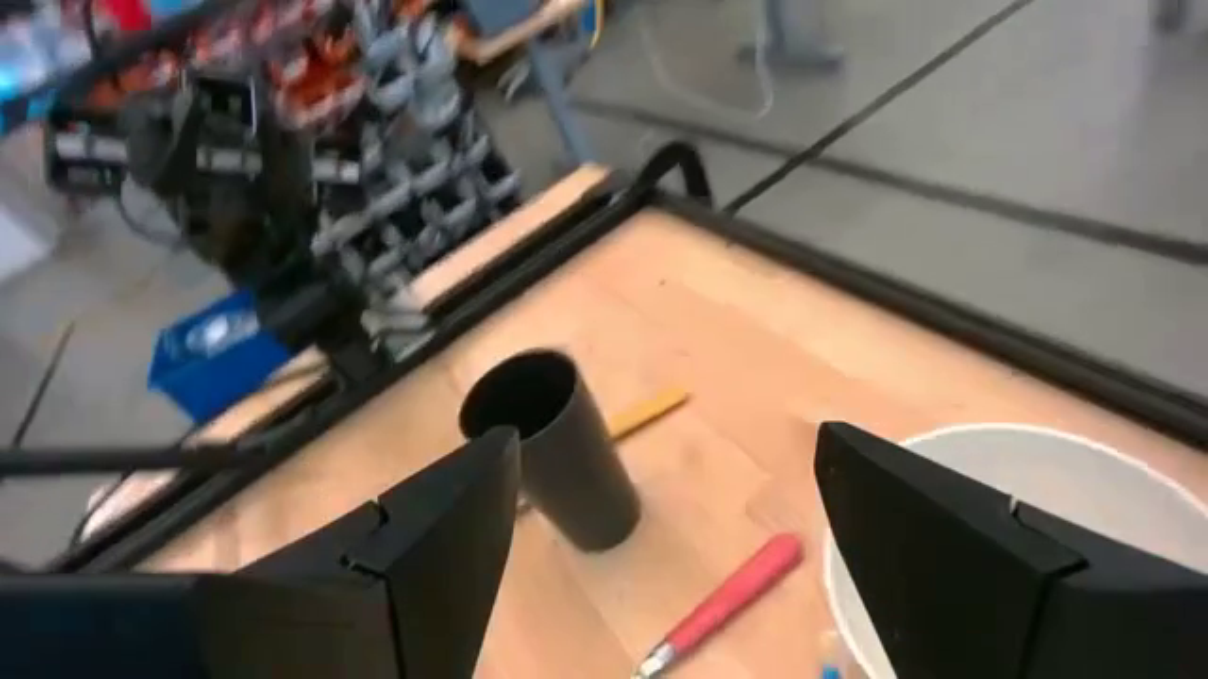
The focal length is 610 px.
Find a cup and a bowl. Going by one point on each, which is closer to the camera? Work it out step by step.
Cup: pixel (557, 453), depth ≈ 33.6 cm
Bowl: pixel (1099, 485), depth ≈ 27.4 cm
Compare the depths: 27.4 < 33.6
Answer: bowl
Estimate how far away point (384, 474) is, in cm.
55.0
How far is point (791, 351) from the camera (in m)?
0.474
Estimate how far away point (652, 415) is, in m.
0.478
